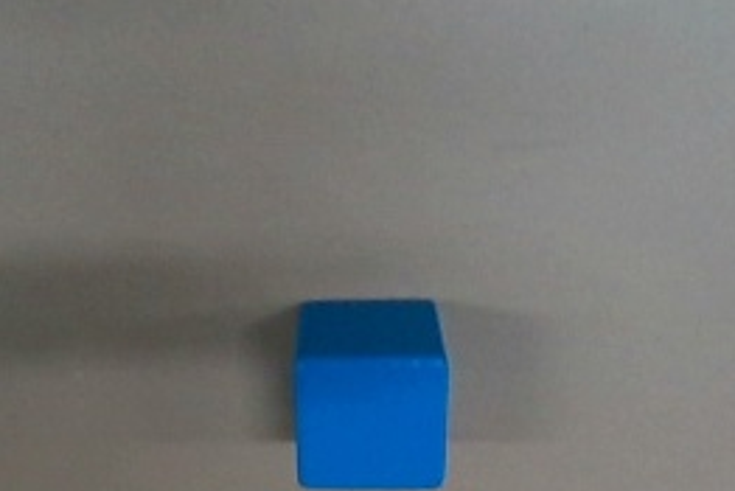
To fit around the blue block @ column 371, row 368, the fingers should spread 4.9 cm.
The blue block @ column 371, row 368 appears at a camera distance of 35.0 cm.
